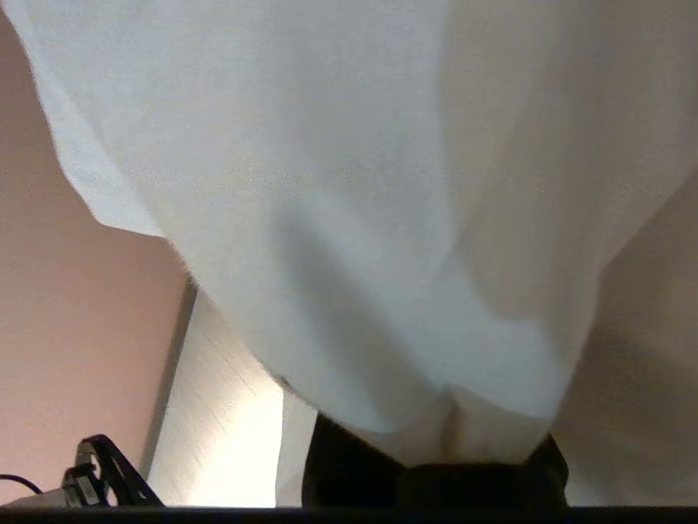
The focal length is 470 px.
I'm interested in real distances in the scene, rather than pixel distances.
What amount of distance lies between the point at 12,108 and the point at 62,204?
0.25 m

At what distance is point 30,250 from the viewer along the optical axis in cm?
119.3

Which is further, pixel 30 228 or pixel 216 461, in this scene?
pixel 216 461

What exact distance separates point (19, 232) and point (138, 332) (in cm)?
50.3

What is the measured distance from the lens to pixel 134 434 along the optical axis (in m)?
1.72

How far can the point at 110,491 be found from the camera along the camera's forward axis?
51.7 cm

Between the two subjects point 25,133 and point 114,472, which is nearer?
point 114,472

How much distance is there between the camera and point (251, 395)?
1.47 m

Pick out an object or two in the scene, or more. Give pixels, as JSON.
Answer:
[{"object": "duvet", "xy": [370, 219]}]

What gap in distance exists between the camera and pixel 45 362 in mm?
1319

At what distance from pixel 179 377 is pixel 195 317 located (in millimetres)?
288

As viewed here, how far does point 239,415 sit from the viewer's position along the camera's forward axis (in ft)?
5.02

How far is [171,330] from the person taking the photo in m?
1.66

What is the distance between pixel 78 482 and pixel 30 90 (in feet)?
2.79

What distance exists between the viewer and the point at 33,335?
4.175 ft

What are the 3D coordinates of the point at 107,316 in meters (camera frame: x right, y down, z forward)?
(-0.724, 0.164, 1.436)

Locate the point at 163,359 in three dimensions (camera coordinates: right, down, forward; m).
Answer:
(-0.649, 0.343, 1.672)

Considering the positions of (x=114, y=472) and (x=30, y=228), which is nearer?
(x=114, y=472)
